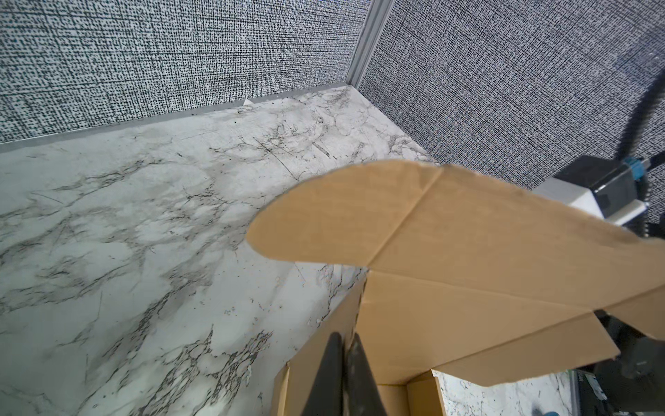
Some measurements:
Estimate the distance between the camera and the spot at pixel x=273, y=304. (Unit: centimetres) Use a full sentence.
The range from the camera to the spot at pixel x=273, y=304 is 26.3 cm.
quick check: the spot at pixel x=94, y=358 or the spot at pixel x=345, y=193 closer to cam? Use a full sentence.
Between the spot at pixel x=94, y=358 and the spot at pixel x=345, y=193, the one closer to the camera is the spot at pixel x=345, y=193.
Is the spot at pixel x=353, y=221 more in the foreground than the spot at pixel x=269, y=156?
Yes.
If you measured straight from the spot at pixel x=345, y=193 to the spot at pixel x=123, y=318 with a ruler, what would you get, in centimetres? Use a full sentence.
In the real scene, the spot at pixel x=345, y=193 and the spot at pixel x=123, y=318 are separated by 26.6 cm, point to point.
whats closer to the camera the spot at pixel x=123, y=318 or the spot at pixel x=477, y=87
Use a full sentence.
Of the spot at pixel x=123, y=318 and the spot at pixel x=477, y=87, the camera is closer to the spot at pixel x=123, y=318.
